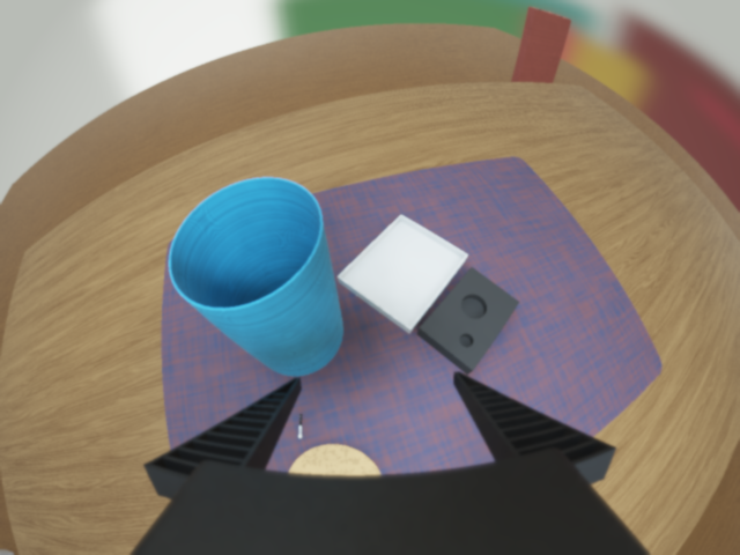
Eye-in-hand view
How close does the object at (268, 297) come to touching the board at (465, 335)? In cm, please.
7.4 cm.
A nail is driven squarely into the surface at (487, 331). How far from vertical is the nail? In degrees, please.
0 degrees.
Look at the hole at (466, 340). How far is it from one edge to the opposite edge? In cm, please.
1.4 cm.
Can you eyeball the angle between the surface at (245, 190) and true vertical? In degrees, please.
0 degrees.
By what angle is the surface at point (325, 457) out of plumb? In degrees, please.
90 degrees.
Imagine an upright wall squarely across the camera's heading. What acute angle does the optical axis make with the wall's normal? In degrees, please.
59 degrees.
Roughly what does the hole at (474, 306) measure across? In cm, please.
2.8 cm.
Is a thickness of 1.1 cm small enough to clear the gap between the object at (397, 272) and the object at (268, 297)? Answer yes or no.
Yes.
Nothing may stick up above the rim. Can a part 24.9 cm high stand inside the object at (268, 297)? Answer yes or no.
No.
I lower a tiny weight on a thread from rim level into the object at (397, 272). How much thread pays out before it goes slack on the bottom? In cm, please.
1.0 cm.
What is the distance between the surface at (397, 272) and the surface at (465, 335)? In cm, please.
10.3 cm.
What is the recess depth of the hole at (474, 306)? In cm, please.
0.9 cm.
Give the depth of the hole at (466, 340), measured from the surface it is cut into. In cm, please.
0.8 cm.
